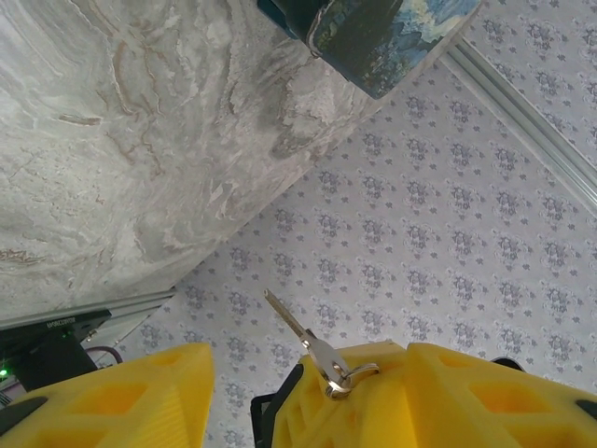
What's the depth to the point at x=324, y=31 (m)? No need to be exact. Close to 0.14 metres.
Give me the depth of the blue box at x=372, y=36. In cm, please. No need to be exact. I'd estimate 18 centimetres.
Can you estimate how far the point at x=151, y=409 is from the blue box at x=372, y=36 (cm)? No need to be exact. Somewhere around 18 centimetres.
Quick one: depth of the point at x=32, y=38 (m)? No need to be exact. About 0.14 metres from the camera.
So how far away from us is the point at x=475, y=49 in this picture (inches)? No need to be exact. I'd say 27 inches.
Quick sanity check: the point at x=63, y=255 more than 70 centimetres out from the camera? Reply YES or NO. NO
